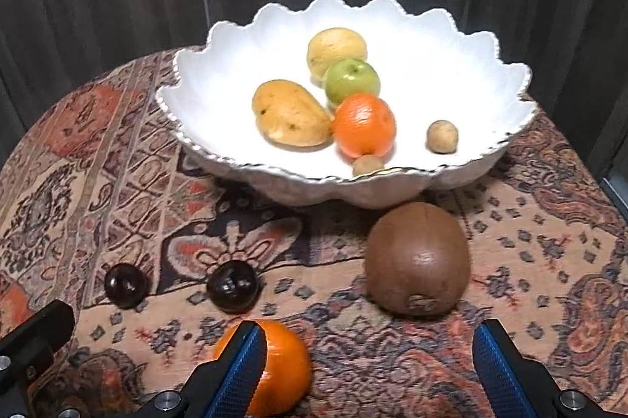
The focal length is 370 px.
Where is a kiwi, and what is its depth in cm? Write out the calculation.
Pixel: (417, 258)
Edge pixels: (417, 201), (417, 318)
Size in pixels = 318 − 201 = 117 px
Real size ≈ 6.0 cm
Distance = focal length × real size ÷ size in pixels = 370 × 6.0 ÷ 117 = 19.0 cm
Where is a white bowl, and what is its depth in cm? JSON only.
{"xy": [495, 65], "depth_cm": 29.0}
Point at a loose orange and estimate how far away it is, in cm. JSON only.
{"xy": [278, 379], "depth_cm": 14.5}
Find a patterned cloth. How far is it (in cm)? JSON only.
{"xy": [574, 246], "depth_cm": 23.4}
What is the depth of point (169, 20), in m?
0.440
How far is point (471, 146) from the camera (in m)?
0.274
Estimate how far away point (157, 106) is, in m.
0.317
